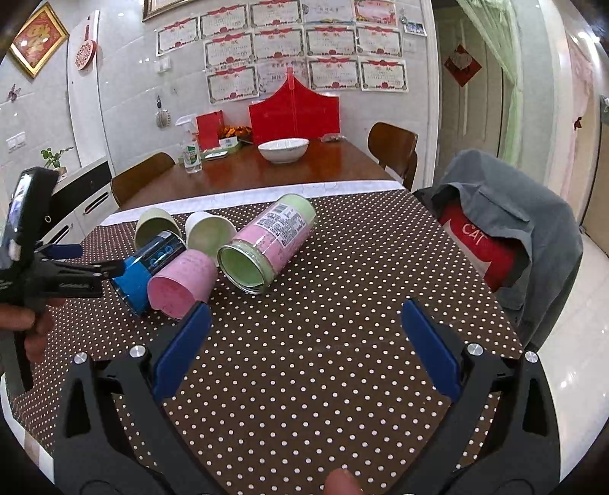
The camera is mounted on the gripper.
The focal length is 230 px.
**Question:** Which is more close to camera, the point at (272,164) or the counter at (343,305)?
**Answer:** The counter at (343,305), by the look of it.

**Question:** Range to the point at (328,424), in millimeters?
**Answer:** It's roughly 140mm from the lens.

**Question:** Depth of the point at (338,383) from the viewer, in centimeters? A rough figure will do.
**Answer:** I'd say 17cm.

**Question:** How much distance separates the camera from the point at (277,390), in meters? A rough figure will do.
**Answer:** Close to 0.17m.

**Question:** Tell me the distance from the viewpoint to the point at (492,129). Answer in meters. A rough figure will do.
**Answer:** 1.35m from the camera.

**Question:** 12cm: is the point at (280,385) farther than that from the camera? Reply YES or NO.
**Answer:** YES

